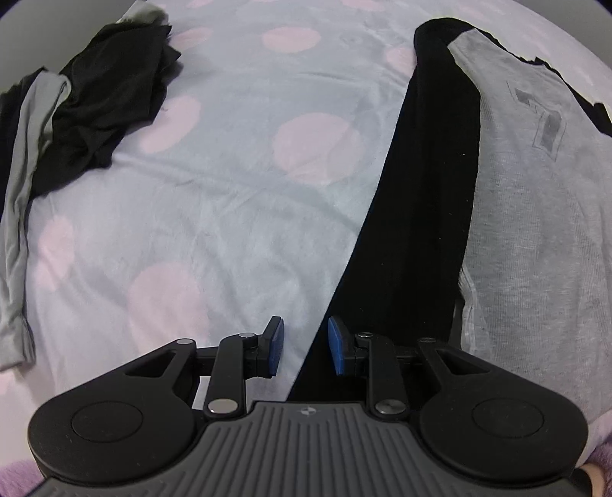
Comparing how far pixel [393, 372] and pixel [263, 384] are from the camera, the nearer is pixel [393, 372].
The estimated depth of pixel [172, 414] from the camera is 0.05 m.
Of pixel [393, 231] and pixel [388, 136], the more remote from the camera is pixel [388, 136].
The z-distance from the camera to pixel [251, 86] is 0.24 m.
